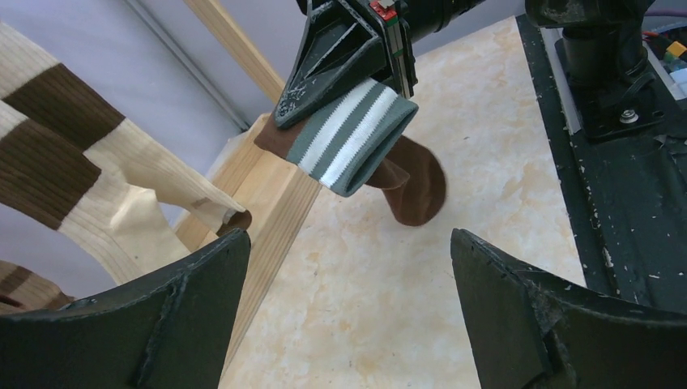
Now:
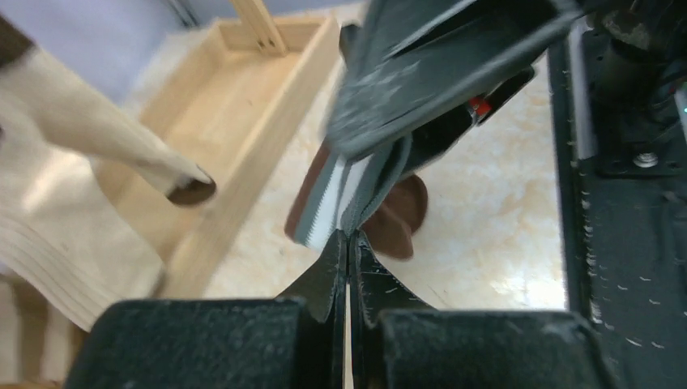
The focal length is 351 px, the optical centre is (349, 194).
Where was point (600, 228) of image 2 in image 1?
[600, 184]
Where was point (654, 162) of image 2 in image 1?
[636, 115]
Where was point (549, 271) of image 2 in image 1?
[558, 233]
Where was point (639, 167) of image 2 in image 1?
[626, 124]
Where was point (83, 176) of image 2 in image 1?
[148, 200]
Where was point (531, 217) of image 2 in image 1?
[533, 193]
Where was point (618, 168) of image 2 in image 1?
[605, 130]
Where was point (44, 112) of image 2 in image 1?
[127, 162]
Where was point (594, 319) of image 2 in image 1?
[609, 263]
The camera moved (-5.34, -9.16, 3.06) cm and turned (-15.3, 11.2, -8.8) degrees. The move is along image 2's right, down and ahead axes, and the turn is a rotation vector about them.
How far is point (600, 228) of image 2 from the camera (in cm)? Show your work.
In image 1: (600, 184)
Lens distortion: small
With the camera's turn undone = (600, 184) rotated by (15.3, -11.2, 8.8) degrees = (519, 125)
Disparity in y = 125 − 228 = -103 px
Pixels from centre = 125 − 194 = -69 px
Depth = (focal length × move down − pixels from centre × move ahead) ÷ disparity = (351 × (-9.16) − (-69) × 3.06) ÷ (-103) = (-3215.16 − (-211.14)) ÷ (-103) = -3004.02 ÷ (-103) = 29.2 cm
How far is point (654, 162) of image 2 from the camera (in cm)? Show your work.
In image 1: (636, 115)
Lens distortion: small
With the camera's turn undone = (636, 115) rotated by (15.3, -11.2, 8.8) degrees = (567, 66)
Disparity in y = 66 − 162 = -96 px
Pixels from centre = 66 − 194 = -128 px
Depth = (focal length × move down − pixels from centre × move ahead) ÷ disparity = (351 × (-9.16) − (-128) × 3.06) ÷ (-96) = (-3215.16 − (-391.68)) ÷ (-96) = -2823.48 ÷ (-96) = 29.4 cm
